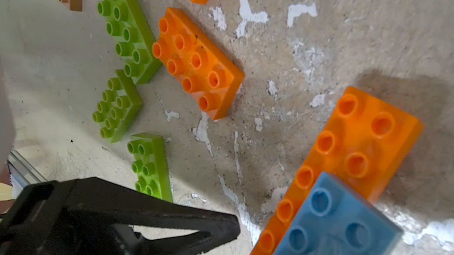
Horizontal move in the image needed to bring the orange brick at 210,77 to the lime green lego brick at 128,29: left.
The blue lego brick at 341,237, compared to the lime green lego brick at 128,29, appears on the right side in the image.
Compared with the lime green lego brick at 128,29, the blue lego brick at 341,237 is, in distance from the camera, closer.
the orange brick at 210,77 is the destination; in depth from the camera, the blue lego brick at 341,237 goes farther
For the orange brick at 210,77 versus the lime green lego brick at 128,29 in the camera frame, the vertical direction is down.
